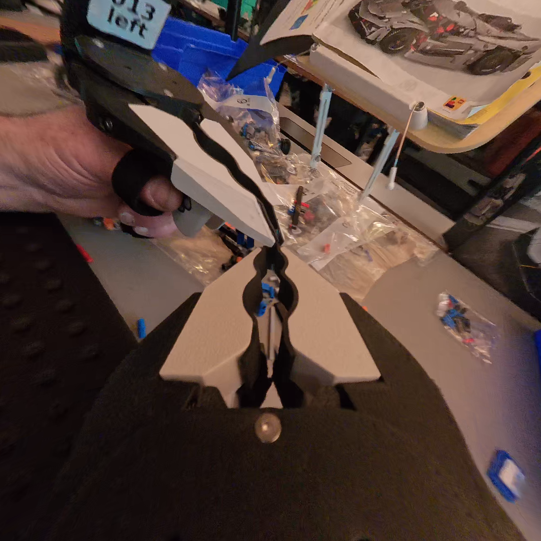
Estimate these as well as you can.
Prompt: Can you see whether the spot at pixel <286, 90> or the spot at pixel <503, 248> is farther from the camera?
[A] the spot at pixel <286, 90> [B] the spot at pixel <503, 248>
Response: [A] the spot at pixel <286, 90>

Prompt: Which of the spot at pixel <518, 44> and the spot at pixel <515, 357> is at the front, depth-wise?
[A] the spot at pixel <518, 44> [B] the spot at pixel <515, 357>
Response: [A] the spot at pixel <518, 44>

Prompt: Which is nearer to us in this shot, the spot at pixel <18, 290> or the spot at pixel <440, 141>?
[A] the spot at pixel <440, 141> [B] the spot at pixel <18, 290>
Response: [B] the spot at pixel <18, 290>

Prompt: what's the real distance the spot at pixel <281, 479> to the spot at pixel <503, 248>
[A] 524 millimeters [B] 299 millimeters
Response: [A] 524 millimeters

